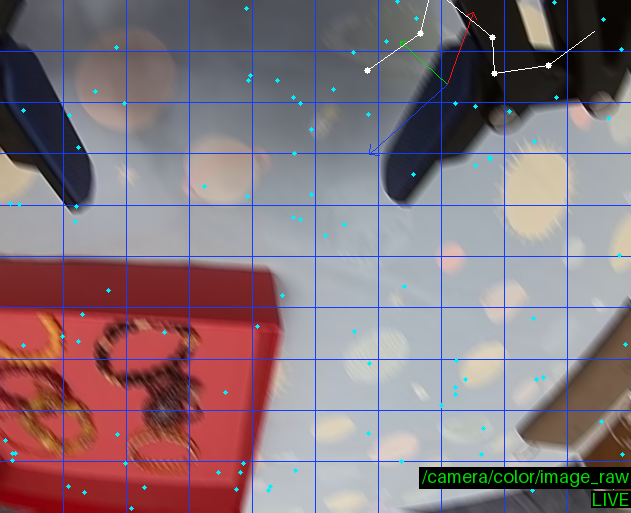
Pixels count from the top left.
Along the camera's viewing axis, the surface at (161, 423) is twenty-five centimetres out.
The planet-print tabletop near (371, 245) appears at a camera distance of twenty-two centimetres.
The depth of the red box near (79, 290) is seventeen centimetres.
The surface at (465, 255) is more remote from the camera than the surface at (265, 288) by four centimetres.
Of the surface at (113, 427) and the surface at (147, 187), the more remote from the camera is the surface at (113, 427).
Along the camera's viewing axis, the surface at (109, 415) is twenty-five centimetres out.
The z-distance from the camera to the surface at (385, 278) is twenty-four centimetres.
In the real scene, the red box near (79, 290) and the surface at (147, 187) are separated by six centimetres, point to point.
